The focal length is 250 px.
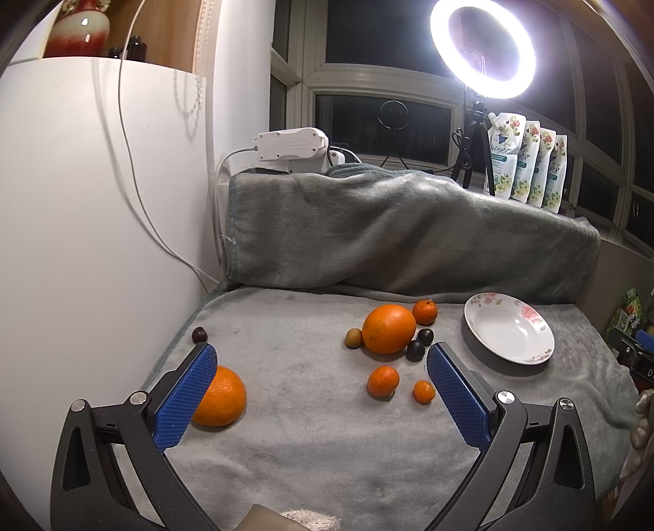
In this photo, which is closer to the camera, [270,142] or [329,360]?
[329,360]

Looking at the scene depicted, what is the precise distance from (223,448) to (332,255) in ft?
1.03

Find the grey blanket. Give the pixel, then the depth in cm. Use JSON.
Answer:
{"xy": [311, 409], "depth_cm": 24.1}

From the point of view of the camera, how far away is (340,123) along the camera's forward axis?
1.01 metres

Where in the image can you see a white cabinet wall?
(94, 229)

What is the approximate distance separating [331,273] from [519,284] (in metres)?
0.39

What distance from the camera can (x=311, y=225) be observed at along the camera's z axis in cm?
39.2

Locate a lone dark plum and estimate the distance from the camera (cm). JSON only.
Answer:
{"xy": [199, 335], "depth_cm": 31.4}

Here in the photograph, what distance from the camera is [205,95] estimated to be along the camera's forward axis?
0.31 meters

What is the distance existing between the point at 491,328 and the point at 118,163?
0.56m

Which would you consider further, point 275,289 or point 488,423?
point 275,289

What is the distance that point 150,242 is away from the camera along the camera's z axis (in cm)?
26.8

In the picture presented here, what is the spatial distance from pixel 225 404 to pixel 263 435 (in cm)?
5.0

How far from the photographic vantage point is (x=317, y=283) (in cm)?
42.4

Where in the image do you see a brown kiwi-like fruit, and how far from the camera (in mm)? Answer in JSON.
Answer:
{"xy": [352, 338], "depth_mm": 322}

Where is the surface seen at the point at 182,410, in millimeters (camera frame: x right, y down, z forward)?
(-51, 51, 71)

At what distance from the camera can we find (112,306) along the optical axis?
0.669 ft

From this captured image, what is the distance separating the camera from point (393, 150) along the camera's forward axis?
104.9 centimetres

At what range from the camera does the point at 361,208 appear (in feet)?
1.18

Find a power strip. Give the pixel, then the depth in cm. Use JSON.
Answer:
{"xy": [290, 143], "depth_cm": 36.3}

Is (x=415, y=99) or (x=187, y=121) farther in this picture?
(x=415, y=99)

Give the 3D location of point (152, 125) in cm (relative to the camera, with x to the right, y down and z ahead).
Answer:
(-21.4, -18.4, 22.2)
